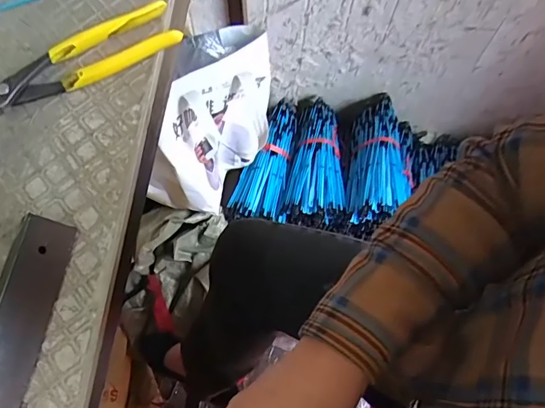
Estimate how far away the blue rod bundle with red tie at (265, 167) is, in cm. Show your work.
Edges: (283, 100), (248, 218)
True span: about 28.1 cm
Span in pixels = sqrt((283 - 248)^2 + (218 - 100)^2) = 123 px
Focal length: about 430 px
Depth = focal length * true span / span in pixels = 430 * 28.1 / 123 = 98.2 cm
